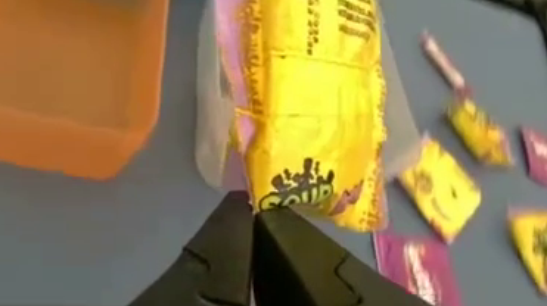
### What's the distance to the point at (302,118) from the camera position?
About 4.1 inches.

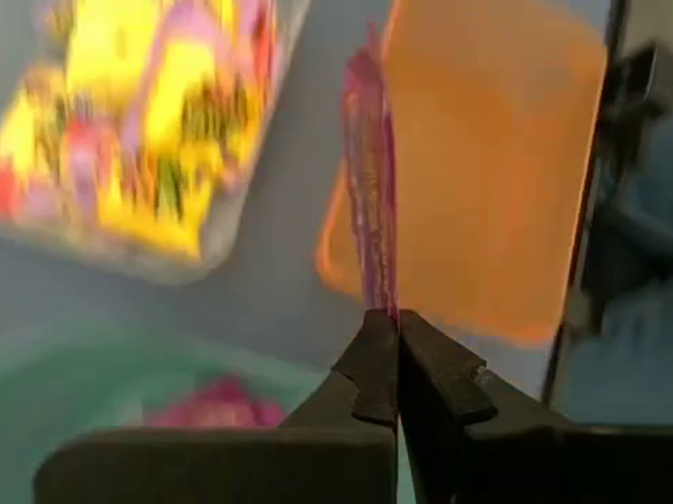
### What's the distance to the point at (665,188) from the camera position?
About 25.5 inches.

